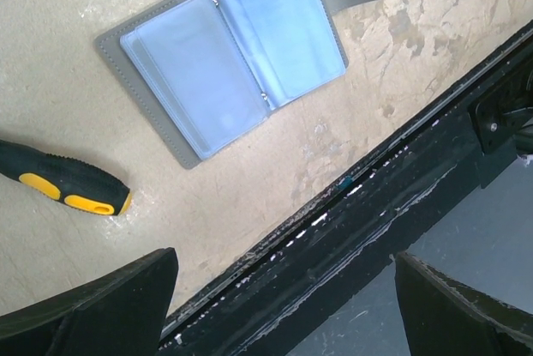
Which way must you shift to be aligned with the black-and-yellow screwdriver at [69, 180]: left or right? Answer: left
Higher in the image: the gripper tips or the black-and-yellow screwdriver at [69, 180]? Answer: the black-and-yellow screwdriver at [69, 180]
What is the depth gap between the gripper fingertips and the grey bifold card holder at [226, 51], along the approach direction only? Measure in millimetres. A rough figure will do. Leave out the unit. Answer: 166
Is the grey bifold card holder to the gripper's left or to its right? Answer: left
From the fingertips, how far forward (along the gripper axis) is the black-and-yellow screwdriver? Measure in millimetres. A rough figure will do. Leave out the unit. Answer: 77
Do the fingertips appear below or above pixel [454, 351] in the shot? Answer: above
